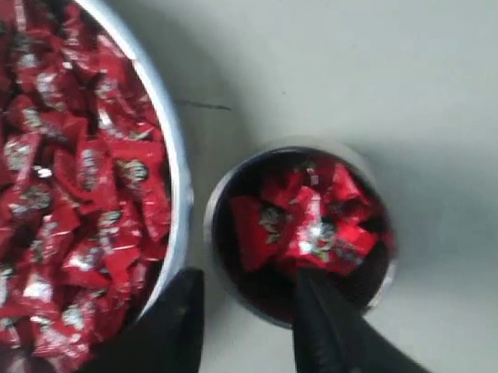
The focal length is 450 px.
For the steel bowl located at x=174, y=176, what's the left/right correction for the gripper?
3.4 cm left
Compute the lateral displacement of the small steel cup located at x=222, y=195 from the center of the fingertips.
0.9 cm left
Would a 6 cm advance of the TCP along its approach vector fall short of the steel bowl located at x=174, y=176? Return a boolean.
true
What vertical jog, in the tool frame, puts the fingertips in line with the small steel cup located at x=222, y=195?
1.1 cm up
If the hand keeps moving straight where it points, how far until the fingertips are level with the small steel cup located at x=222, y=195?
about 4.5 cm
